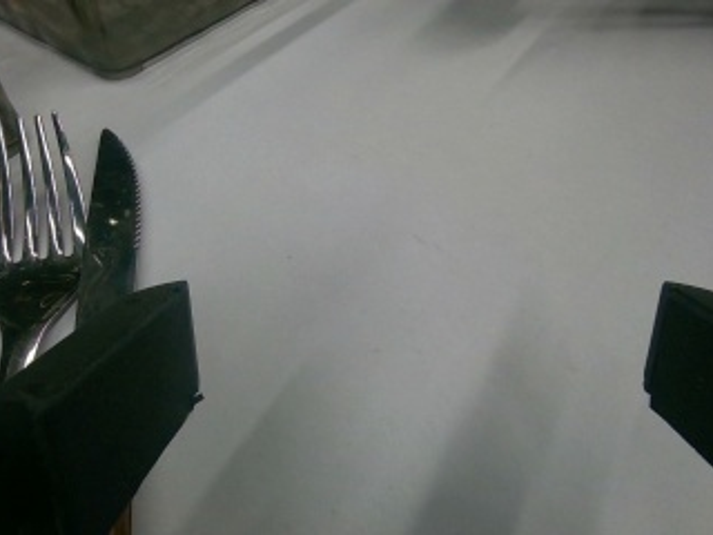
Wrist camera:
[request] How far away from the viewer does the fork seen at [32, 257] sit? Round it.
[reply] Estimated at 14 centimetres.
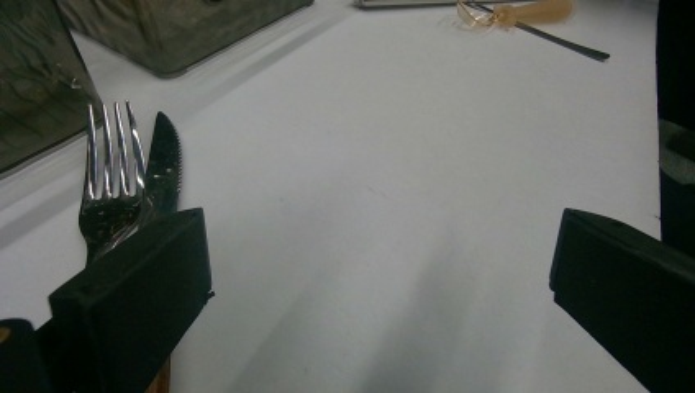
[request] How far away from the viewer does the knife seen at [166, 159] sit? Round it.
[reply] Estimated at 16 centimetres.
